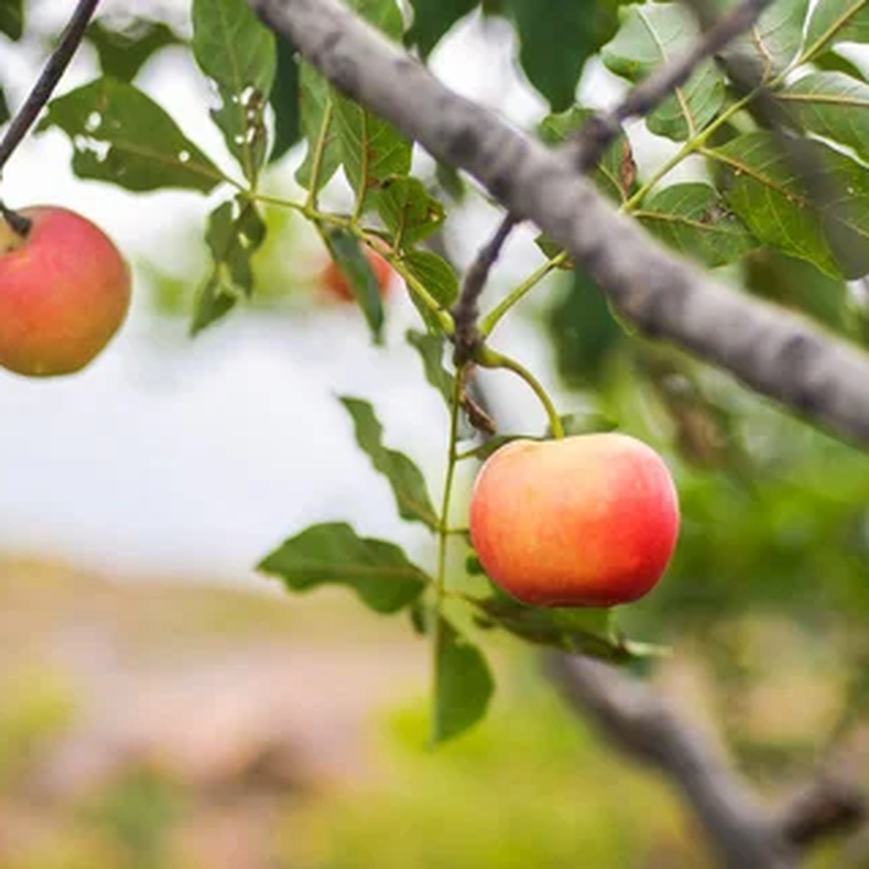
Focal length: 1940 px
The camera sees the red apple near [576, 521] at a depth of 59.6 centimeters.
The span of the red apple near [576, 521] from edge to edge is 6.5 centimeters.
